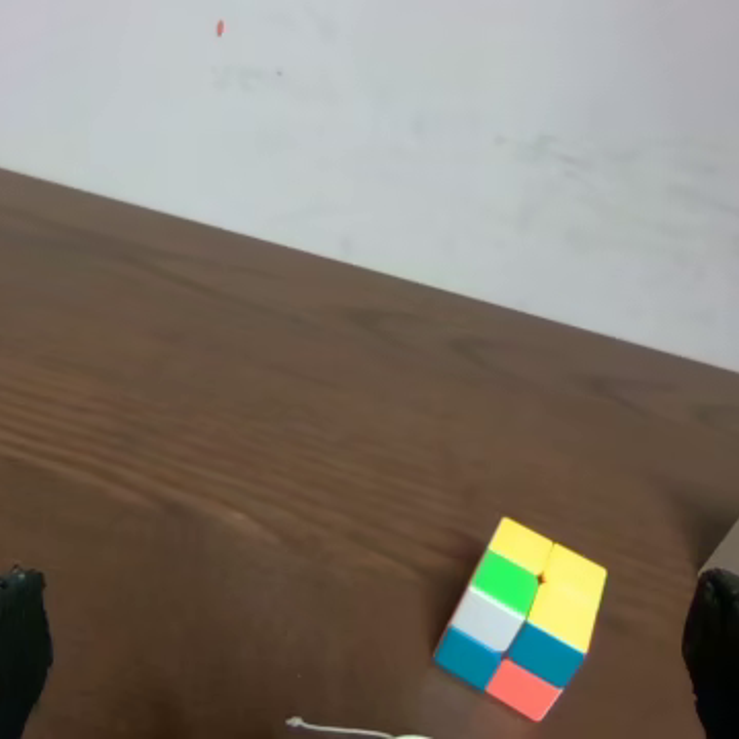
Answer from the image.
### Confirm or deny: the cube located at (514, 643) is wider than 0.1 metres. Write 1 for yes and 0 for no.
0

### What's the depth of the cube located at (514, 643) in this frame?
around 0.260 metres

